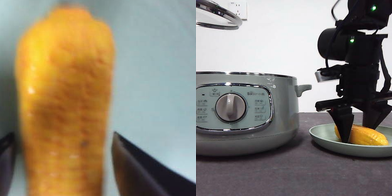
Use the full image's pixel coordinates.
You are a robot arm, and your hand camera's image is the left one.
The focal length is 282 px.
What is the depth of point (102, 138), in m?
0.109
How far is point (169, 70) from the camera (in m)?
0.140
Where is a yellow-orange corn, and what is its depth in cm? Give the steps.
Location: (66, 124)
Endpoints: (19, 121), (107, 121)
Apparent size = 107 - 19 = 88 px
True size ≈ 3.4 cm
Distance from the camera = focal length × true size / apparent size = 282 × 3.4 / 88 = 10.9 cm
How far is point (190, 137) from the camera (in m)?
0.147
